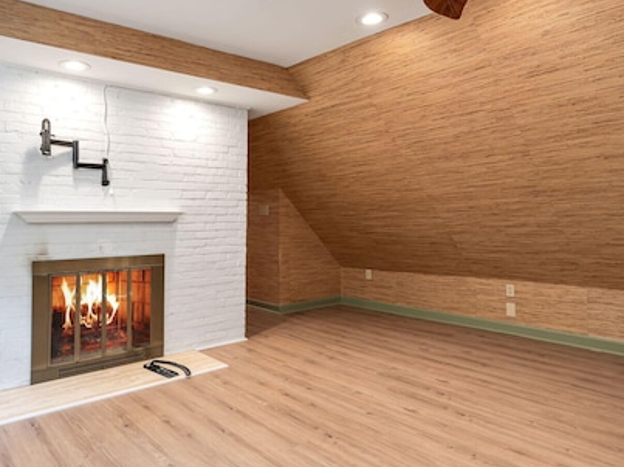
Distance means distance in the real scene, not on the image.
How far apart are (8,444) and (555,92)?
13.4 ft

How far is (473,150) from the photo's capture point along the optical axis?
14.0 feet

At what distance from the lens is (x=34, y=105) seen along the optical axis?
3.40 m

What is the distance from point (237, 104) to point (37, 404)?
10.1ft

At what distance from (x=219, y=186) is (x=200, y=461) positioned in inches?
106

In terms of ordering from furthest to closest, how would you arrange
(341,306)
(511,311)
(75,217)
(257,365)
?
(341,306) > (511,311) > (257,365) > (75,217)

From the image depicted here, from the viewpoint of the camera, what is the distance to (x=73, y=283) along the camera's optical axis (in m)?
3.71

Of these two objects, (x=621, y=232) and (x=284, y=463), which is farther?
(x=621, y=232)

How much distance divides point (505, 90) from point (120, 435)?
3.46m

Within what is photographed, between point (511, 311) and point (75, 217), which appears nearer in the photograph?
point (75, 217)

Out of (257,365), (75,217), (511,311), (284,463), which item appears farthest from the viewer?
(511,311)

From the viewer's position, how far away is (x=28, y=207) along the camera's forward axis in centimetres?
339

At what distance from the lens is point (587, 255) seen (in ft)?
15.7

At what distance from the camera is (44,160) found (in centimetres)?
346

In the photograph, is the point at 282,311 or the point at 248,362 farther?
the point at 282,311

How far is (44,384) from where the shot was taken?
3470 mm

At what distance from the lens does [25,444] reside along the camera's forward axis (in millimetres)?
2603

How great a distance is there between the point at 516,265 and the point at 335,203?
2.05 m

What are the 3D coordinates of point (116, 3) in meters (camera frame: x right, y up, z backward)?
(-1.27, 1.50, -2.95)

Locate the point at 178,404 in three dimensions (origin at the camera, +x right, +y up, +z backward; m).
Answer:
(-0.92, -1.17, -3.27)

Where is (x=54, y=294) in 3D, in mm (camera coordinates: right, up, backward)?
(-2031, -484, -3613)

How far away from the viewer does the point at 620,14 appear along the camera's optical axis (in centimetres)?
293

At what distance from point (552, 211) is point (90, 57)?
3969 millimetres
